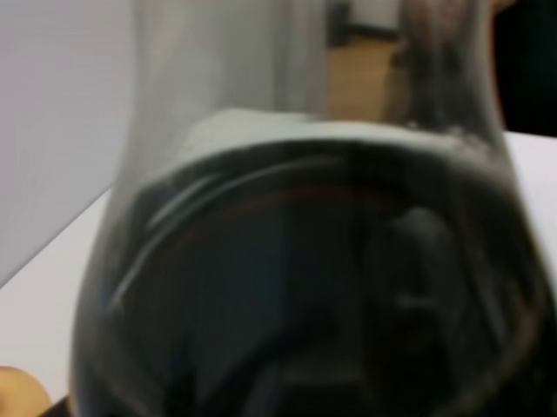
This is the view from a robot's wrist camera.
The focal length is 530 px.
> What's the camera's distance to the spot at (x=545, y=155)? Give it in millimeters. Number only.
460
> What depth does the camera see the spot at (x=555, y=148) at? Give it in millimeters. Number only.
473
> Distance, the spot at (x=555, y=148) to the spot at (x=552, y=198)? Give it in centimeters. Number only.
9.1
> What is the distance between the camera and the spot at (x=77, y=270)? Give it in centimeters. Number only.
32.3
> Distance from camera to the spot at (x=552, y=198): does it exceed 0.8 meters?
nope
